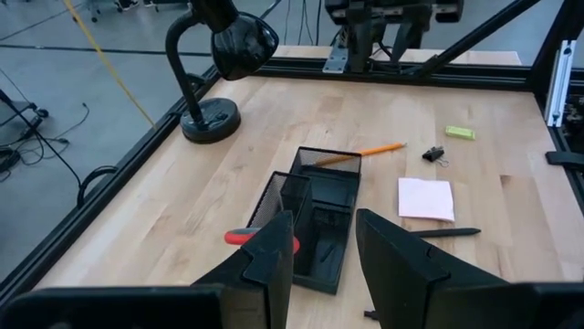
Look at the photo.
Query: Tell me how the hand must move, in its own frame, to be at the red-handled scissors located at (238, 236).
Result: left: 2.3 inches, down: 3.5 inches and forward: 5.0 inches
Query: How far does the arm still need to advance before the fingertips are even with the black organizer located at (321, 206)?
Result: around 10.9 inches
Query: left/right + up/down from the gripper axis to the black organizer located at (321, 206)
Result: right: 1.1 inches and down: 5.4 inches
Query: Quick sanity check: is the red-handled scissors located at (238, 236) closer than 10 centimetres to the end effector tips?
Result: no
